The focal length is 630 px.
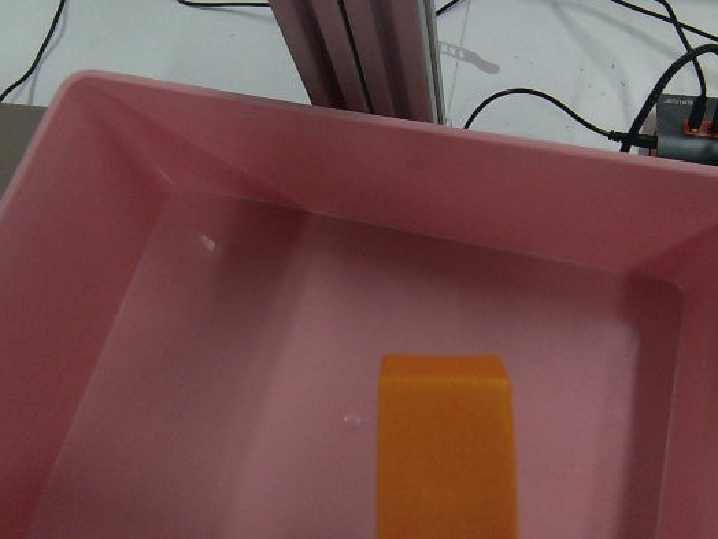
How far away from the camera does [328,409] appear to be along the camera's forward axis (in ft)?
1.085

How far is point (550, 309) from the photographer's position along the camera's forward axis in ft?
1.076

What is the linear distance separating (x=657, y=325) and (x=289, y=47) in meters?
0.224

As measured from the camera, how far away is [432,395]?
13.6 cm

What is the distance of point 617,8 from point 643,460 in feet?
1.268

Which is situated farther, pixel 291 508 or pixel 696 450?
pixel 291 508

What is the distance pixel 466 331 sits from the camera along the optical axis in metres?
0.332

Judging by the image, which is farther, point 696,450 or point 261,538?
point 261,538

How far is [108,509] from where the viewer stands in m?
0.335

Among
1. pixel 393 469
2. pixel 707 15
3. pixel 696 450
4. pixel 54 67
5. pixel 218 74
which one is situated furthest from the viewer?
pixel 54 67

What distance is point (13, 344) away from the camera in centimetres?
30.8

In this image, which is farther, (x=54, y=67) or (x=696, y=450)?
(x=54, y=67)

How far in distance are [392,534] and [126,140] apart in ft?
0.919

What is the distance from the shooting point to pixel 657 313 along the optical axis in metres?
0.317

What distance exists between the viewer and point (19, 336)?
311 mm

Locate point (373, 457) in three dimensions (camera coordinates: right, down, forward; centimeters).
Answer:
(0.7, 9.4, 31.9)

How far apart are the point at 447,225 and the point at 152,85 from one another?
0.161 meters

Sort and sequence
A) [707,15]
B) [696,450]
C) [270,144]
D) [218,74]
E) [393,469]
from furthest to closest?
[218,74] → [707,15] → [270,144] → [696,450] → [393,469]

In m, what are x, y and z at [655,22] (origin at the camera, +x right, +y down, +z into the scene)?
(0.243, -0.202, 0.502)

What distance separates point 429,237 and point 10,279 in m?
0.208

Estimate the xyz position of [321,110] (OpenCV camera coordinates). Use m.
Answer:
(-0.016, -0.070, 0.278)

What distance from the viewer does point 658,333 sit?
0.313m

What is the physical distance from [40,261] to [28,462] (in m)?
0.104
